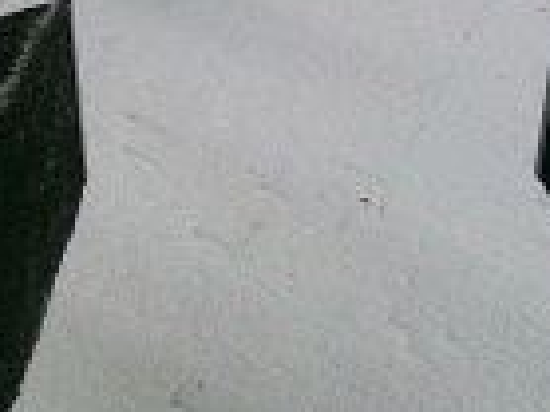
Camera distance of the spot at x=314, y=116? -> 8.5 in
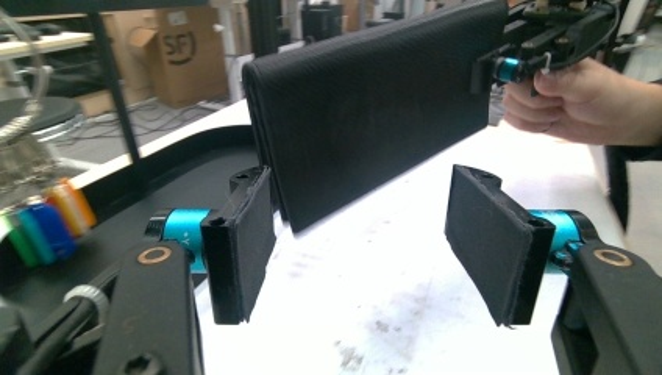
Camera distance of the spot at x=331, y=286? -> 9.8 in
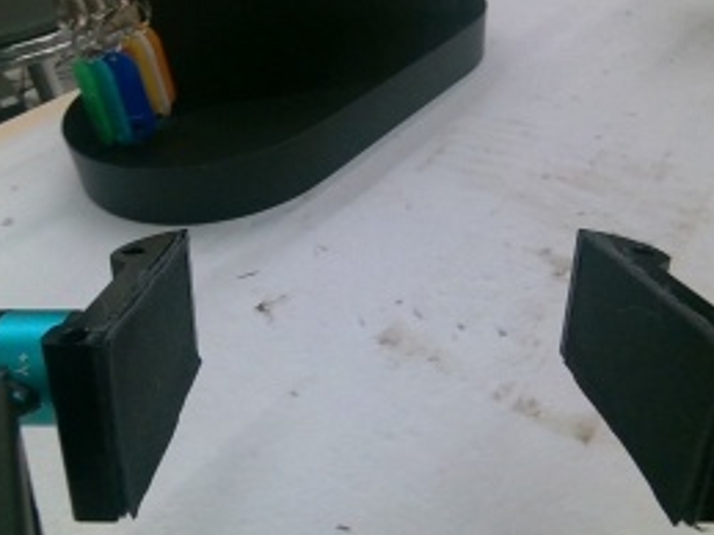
Camera distance of the spot at x=420, y=459? -> 7.0 in
